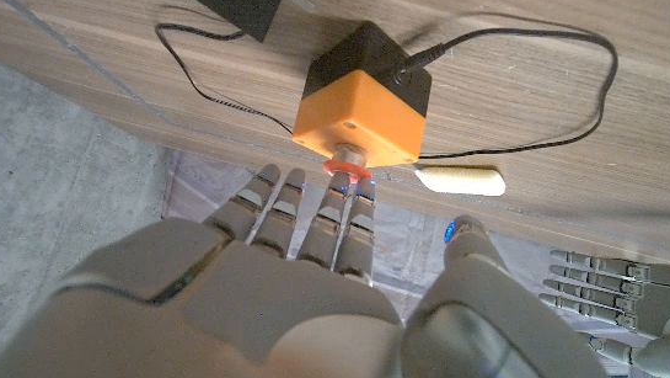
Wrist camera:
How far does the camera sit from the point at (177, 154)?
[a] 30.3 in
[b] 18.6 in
[a] 30.3 in
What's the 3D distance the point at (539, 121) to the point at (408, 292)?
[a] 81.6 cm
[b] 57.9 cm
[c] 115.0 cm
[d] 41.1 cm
[b] 57.9 cm
